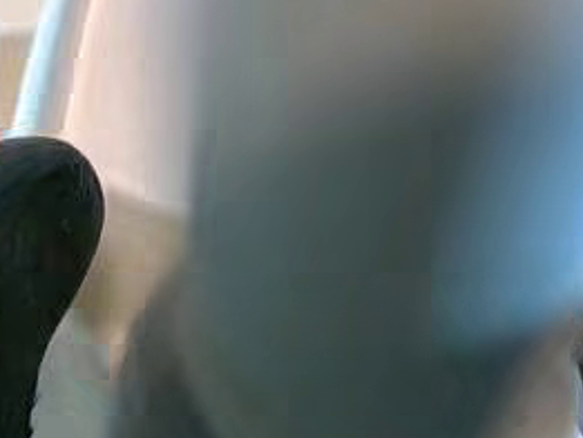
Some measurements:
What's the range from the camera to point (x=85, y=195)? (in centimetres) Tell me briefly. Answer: Measured from the camera, point (x=85, y=195) is 9.0 cm away.
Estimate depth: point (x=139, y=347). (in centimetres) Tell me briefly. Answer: Seen from the camera, point (x=139, y=347) lies at a depth of 9.6 cm.
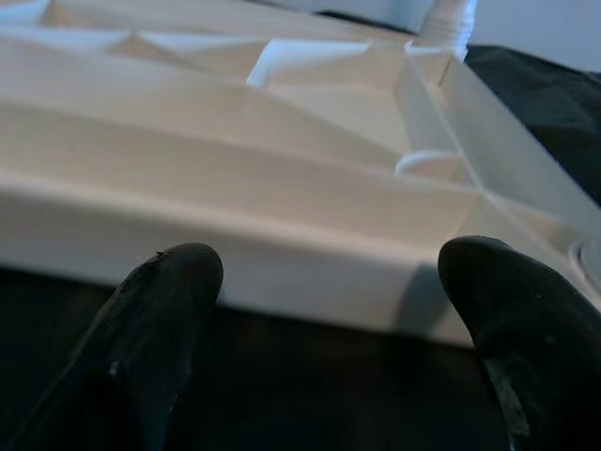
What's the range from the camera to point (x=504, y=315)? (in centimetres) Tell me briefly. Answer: Measured from the camera, point (x=504, y=315) is 7.5 cm away.
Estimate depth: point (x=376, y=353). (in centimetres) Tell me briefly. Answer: Seen from the camera, point (x=376, y=353) lies at a depth of 12.1 cm.
